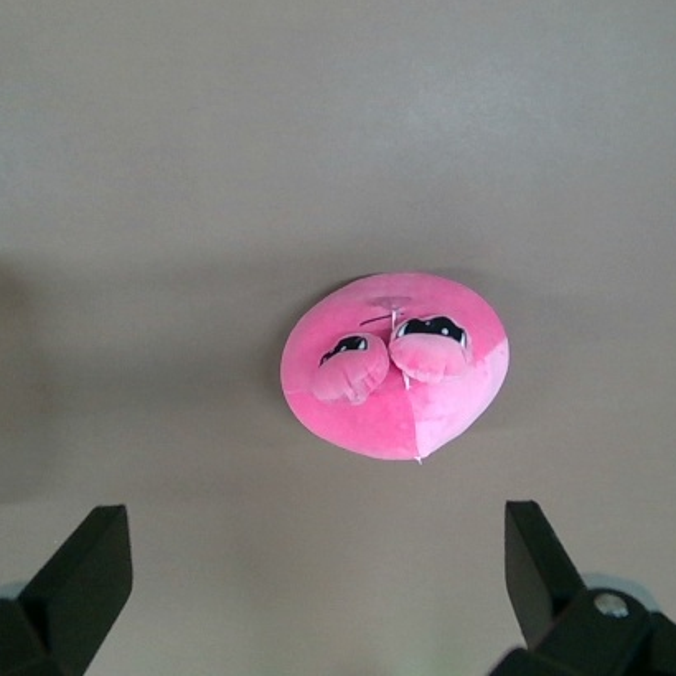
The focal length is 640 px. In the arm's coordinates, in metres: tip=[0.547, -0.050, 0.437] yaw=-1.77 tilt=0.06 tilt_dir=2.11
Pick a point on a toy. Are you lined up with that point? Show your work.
Toy: at (396, 361)
Where the gripper would land: (361, 287)
Error right in the picture ≈ 0.028 m
Error up in the picture ≈ -0.036 m
Picture right, in the arm's axes = (cos(yaw), sin(yaw)) = (cos(-1.77), sin(-1.77)) = (-0.198, -0.980)
Picture up, in the arm's axes = (-sin(yaw), cos(yaw)) = (0.980, -0.198)
Move = error right × picture right + error up × picture up = 0.028 × (-0.198, -0.980) + (-0.036) × (0.980, -0.198) = (-0.041, -0.020) m
Target = tip + move = (0.547, -0.050) + (-0.041, -0.020) = (0.506, -0.070) m
Length of the move = √((-0.041)² + (-0.020)²) = 0.046 m
Lined up (within 0.02 m)? 0.046 ≥ 0.02, so no
